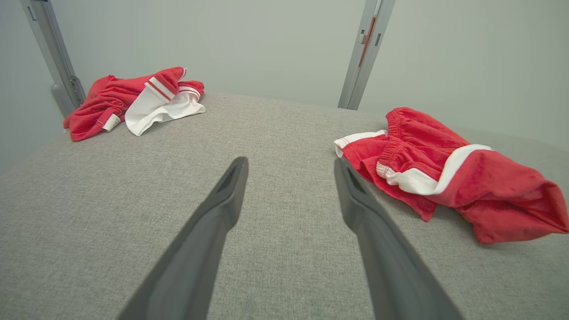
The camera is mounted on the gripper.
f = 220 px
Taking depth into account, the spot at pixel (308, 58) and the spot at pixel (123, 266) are 27.0 in apart.
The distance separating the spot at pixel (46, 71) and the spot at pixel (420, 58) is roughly 45.3 in.
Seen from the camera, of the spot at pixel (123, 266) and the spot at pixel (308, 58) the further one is the spot at pixel (308, 58).
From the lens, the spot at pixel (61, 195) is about 8.2 in away.
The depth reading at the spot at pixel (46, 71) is 24.3 in.
